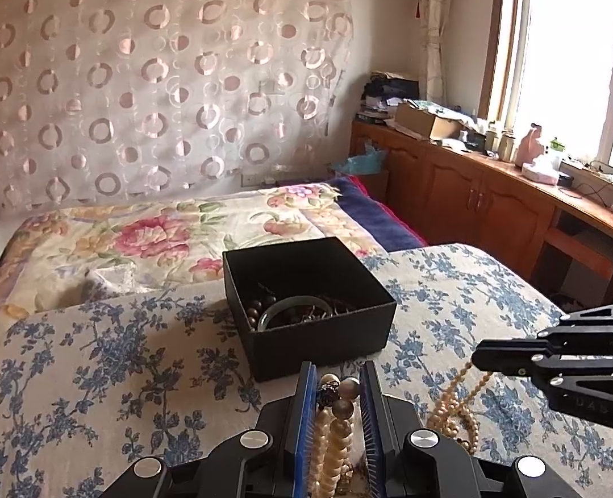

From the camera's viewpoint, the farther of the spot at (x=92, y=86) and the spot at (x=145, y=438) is the spot at (x=92, y=86).
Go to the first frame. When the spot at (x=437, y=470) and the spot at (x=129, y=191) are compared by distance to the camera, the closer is the spot at (x=437, y=470).
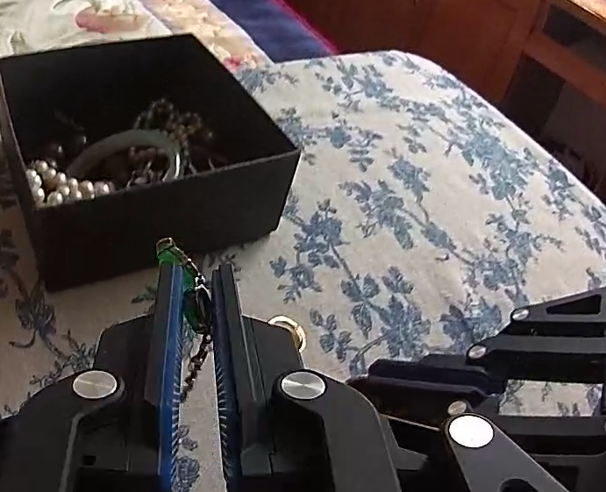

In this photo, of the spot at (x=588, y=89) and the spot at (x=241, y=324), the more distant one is the spot at (x=588, y=89).
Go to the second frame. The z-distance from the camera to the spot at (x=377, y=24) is 159.4 centimeters.
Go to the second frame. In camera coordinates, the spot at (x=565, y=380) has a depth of 20.9 centimeters.
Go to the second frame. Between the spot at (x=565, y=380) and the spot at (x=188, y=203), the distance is 18.5 centimeters.
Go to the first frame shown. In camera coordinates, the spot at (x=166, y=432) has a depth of 22.2 centimeters.
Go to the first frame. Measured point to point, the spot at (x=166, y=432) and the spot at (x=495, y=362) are 24.2 centimeters apart.
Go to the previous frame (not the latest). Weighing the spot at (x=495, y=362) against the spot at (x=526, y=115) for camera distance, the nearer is the spot at (x=495, y=362).
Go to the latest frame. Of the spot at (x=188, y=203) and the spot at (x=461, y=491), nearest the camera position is the spot at (x=461, y=491).
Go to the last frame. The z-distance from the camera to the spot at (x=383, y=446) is 7.4 centimeters.
